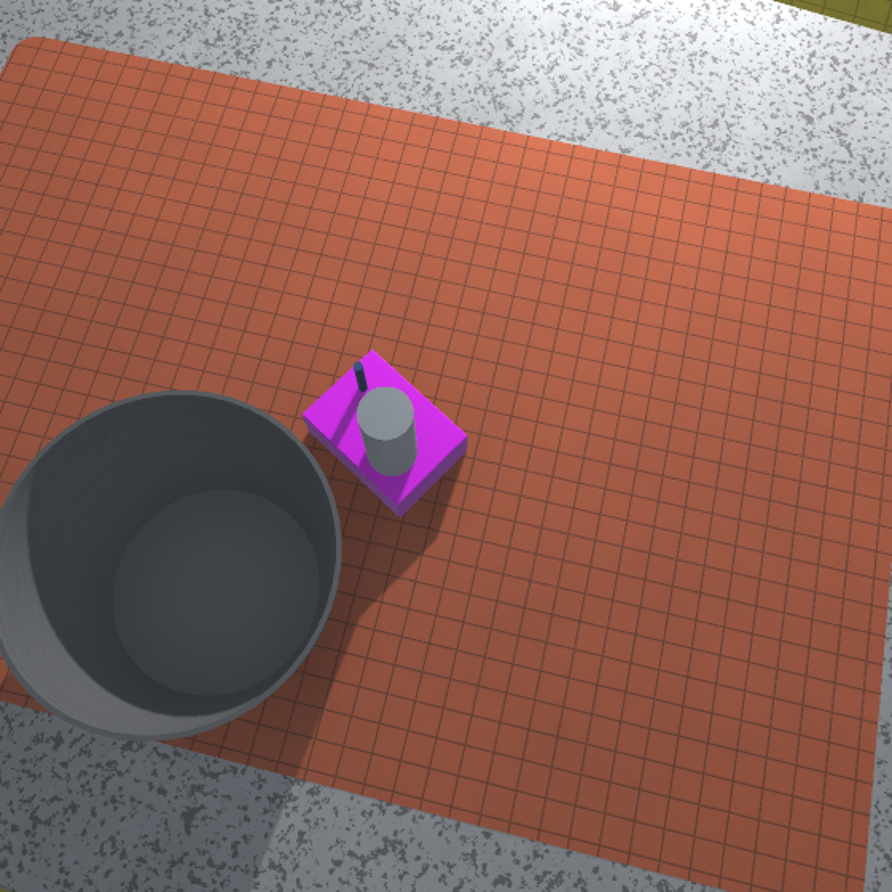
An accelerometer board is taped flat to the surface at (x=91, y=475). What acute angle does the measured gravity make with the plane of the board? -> 12 degrees.
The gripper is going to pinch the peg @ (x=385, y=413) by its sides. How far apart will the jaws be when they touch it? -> 3 cm.
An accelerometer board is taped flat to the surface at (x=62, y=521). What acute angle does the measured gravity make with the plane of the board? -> 12 degrees.
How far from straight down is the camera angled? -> 18 degrees.
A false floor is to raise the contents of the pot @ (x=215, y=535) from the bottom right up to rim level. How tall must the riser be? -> 9 cm.
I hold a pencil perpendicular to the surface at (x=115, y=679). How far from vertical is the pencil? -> 77 degrees.
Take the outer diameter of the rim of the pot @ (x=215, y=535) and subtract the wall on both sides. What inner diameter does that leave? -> 15 cm.
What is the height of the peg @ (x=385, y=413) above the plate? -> 6 cm.
